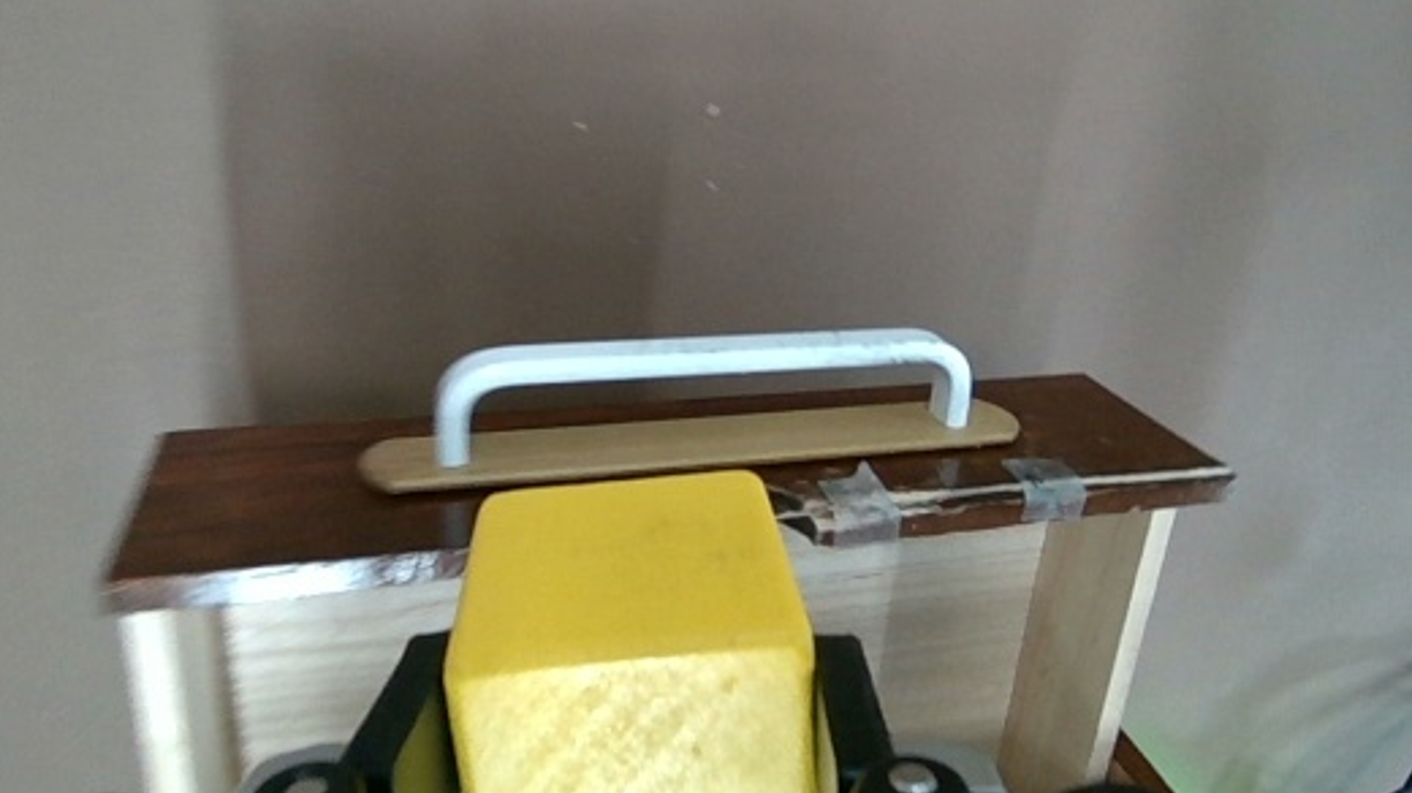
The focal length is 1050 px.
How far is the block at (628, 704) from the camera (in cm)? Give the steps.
Actual span ≈ 4.8 cm
Endpoints: (456, 725), (809, 684)
Span in the image = √((809 − 456)² + (725 − 684)²) = 355 px
Depth = focal length × actual span / span in the image = 1050 × 4.8 / 355 = 14.2 cm
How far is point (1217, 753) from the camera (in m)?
0.728
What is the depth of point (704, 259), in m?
0.459
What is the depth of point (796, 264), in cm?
47.3
